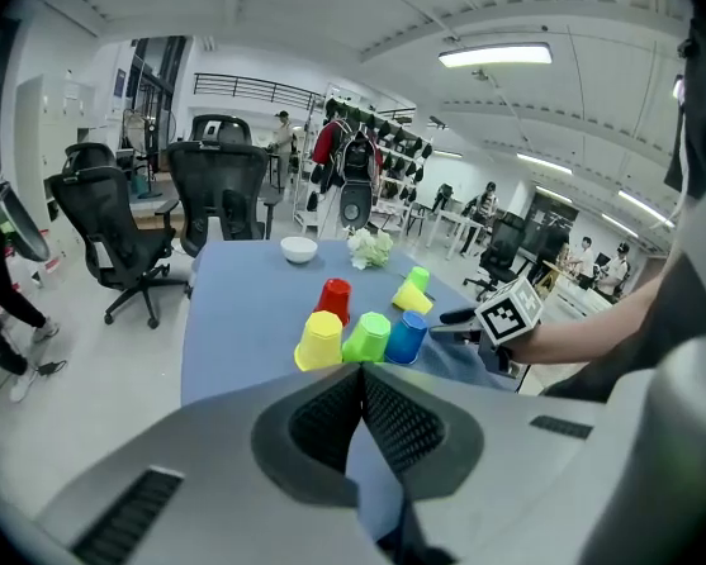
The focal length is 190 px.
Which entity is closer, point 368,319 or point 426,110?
point 368,319

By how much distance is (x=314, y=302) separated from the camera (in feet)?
1.34

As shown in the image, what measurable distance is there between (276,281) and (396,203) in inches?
127.75

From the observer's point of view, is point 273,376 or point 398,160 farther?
point 398,160

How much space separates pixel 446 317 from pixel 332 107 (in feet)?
8.76

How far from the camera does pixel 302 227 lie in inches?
107.46

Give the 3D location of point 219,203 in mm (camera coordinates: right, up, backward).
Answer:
(-717, 415, -856)

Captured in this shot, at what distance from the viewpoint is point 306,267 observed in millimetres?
511

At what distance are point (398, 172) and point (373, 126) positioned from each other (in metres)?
0.90

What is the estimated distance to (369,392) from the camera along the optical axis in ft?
0.33

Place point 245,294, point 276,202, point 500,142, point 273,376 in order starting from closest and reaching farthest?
1. point 273,376
2. point 245,294
3. point 276,202
4. point 500,142

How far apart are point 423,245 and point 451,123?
9.731 ft

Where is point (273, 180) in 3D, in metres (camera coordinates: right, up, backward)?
(-1.682, 2.113, -3.507)

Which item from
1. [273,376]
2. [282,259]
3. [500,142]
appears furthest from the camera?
[500,142]

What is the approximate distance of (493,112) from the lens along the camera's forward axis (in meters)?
2.05

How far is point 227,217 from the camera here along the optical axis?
92.4cm

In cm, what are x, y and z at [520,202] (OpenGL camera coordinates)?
(438.0, 204.4, -375.1)

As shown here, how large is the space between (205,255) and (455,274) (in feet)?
10.00

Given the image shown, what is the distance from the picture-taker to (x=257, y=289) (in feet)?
1.29

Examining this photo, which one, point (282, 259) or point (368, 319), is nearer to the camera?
point (368, 319)

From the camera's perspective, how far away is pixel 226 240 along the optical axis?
0.94 meters

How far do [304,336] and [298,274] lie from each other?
252 mm

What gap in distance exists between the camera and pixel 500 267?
220.3 cm
